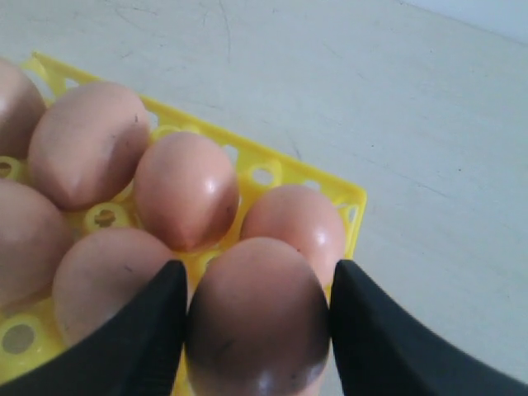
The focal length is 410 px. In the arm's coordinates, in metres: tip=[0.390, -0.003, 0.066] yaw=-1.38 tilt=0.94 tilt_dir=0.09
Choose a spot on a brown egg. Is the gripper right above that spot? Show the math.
Brown egg: pixel (258, 322)
Spot straight below the gripper: (260, 288)
Gap right in the image ~ -0.003 m
Gap up in the image ~ -0.014 m
Image right, in the arm's axes = (cos(yaw), sin(yaw)) = (cos(-1.38), sin(-1.38)) = (0.190, -0.982)
Image up, in the arm's axes = (-sin(yaw), cos(yaw)) = (0.982, 0.190)
Move = gap right * image right + gap up * image up = -0.003 * (0.190, -0.982) + (-0.014) * (0.982, 0.190) = (-0.014, 0.000) m
New position = tip + move = (0.390, -0.003) + (-0.014, 0.000) = (0.376, -0.003) m
Length of the move = sqrt((-0.014)**2 + 0.000**2) = 0.014 m
Lined up (within 0.02 m)? 0.014 < 0.02, so yes
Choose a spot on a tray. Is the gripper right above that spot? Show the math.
Tray: pixel (351, 198)
Spot straight below the gripper: (260, 288)
Gap right in the image ~ 0.056 m
Gap up in the image ~ 0.071 m
Image right, in the arm's axes = (cos(yaw), sin(yaw)) = (cos(-1.38), sin(-1.38)) = (0.190, -0.982)
Image up, in the arm's axes = (-sin(yaw), cos(yaw)) = (0.982, 0.190)
Move = gap right * image right + gap up * image up = 0.056 * (0.190, -0.982) + 0.071 * (0.982, 0.190) = (0.080, -0.042) m
New position = tip + move = (0.390, -0.003) + (0.080, -0.042) = (0.470, -0.045) m
Length of the move = sqrt(0.080**2 + (-0.042)**2) = 0.090 m
Lined up (within 0.02 m)? 0.090 >= 0.02, so no
